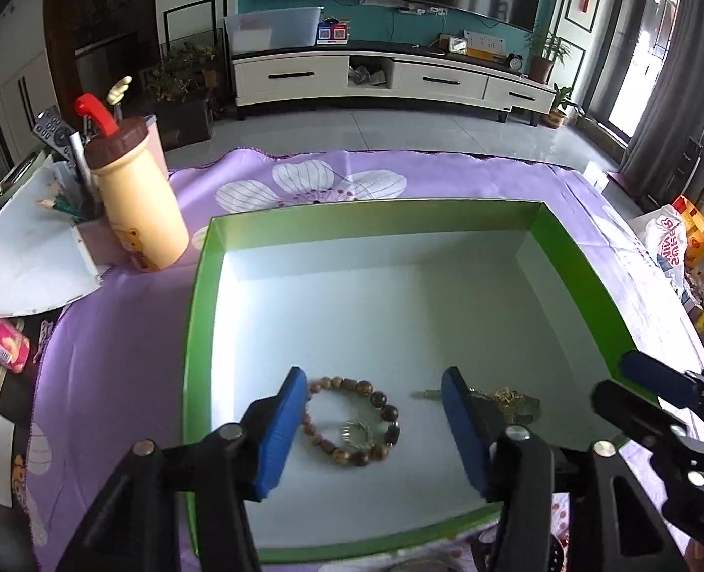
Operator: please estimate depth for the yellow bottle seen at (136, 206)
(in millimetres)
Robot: 209
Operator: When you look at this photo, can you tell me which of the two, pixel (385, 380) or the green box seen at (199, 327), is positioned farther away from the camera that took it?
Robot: pixel (385, 380)
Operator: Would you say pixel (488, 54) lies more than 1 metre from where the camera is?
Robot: yep
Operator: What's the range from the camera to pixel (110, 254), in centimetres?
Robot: 24.9
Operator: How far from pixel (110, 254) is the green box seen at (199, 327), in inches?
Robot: 7.8
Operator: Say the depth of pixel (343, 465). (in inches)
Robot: 6.7
